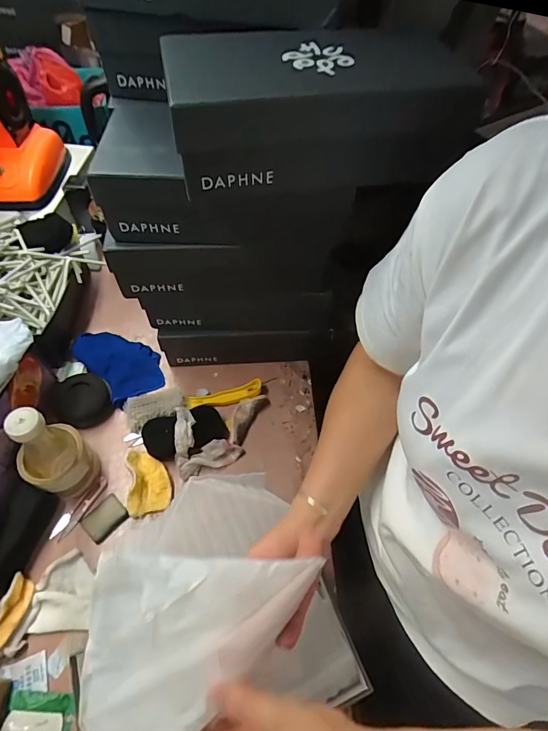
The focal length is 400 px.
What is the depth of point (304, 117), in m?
0.391
